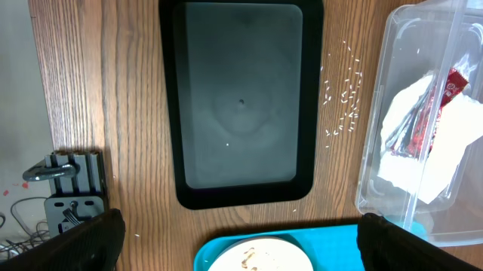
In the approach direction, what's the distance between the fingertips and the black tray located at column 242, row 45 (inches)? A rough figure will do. Around 10 in.
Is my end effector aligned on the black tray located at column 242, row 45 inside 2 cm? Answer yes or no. No.
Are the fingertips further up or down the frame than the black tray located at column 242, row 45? Down.
